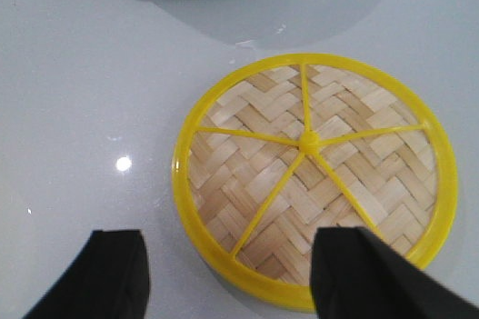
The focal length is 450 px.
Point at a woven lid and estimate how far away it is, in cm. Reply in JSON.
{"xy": [306, 142], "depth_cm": 33.4}
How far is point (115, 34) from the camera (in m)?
0.47
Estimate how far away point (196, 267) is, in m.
0.34
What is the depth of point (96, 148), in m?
0.41
